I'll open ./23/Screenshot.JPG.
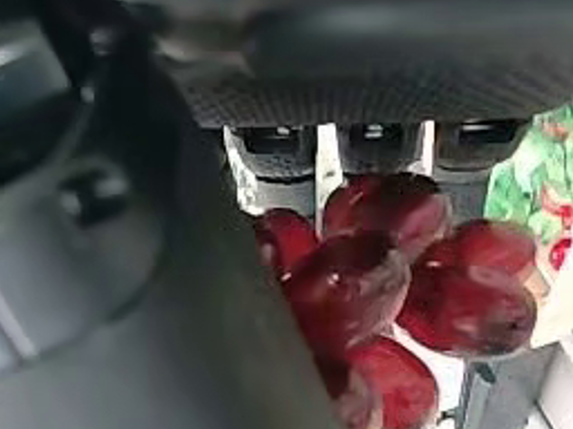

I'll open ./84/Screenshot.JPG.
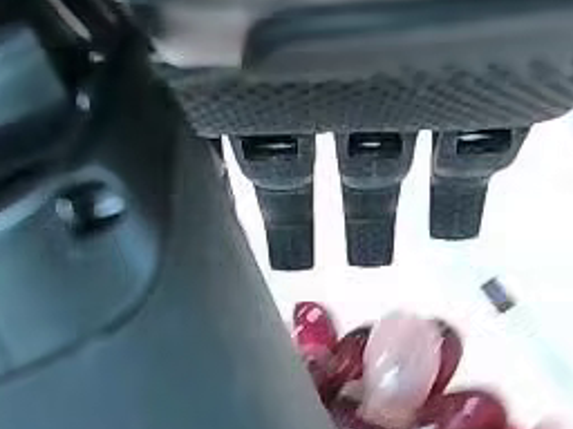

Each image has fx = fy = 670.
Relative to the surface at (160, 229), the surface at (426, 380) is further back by 14.3 cm.
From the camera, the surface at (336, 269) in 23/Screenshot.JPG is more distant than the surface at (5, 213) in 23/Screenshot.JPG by 5.6 cm.
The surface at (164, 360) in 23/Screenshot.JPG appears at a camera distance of 5.1 cm.
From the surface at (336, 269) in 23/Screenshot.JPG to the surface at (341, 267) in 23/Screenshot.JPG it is 0.1 cm.
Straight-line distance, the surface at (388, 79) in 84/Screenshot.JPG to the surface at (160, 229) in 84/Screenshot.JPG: 3.3 cm.
